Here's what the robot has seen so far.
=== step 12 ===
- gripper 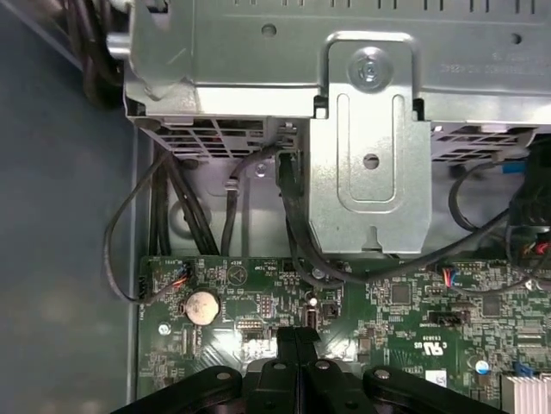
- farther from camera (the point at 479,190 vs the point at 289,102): The point at 479,190.
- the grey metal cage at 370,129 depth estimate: 13.4 cm.
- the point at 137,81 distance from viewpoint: 13.4 cm.
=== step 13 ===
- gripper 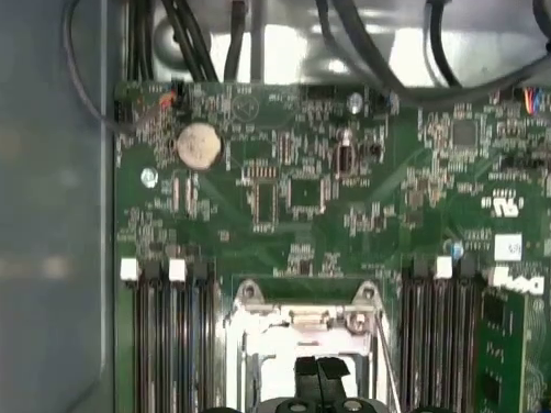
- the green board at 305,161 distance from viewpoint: 20.2 cm.
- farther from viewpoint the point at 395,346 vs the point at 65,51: The point at 395,346.
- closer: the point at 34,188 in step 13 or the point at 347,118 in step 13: The point at 34,188 in step 13.
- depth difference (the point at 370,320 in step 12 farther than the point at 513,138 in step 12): 5.0 cm.
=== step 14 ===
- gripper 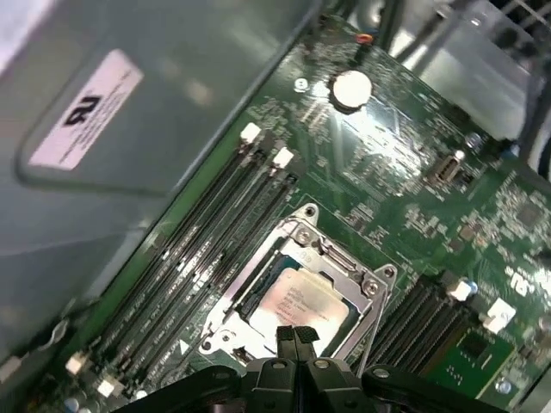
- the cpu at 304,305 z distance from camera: 18.2 cm.
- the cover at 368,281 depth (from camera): 18.4 cm.
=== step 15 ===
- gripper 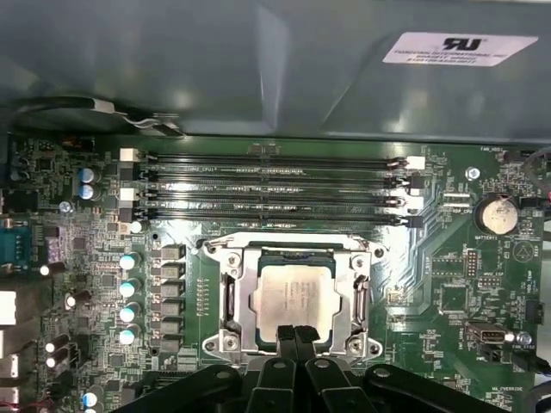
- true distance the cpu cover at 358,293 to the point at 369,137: 8.6 cm.
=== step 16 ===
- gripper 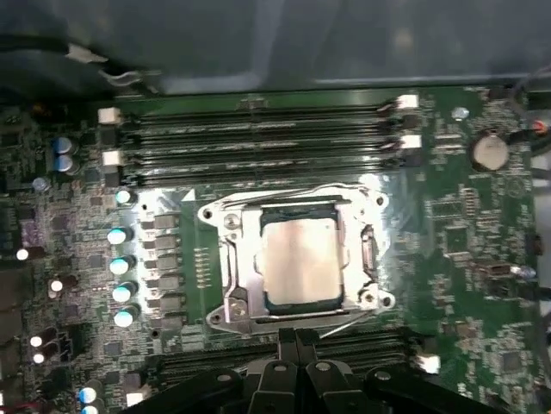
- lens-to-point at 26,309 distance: 17.0 cm.
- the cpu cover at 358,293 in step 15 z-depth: 18.8 cm.
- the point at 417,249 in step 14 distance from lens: 19.0 cm.
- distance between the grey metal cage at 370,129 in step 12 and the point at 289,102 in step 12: 3.4 cm.
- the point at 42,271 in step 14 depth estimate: 11.6 cm.
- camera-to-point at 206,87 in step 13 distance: 20.2 cm.
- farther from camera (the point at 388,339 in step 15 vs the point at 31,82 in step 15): The point at 388,339 in step 15.
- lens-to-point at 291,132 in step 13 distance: 20.1 cm.
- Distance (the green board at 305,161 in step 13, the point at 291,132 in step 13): 1.5 cm.
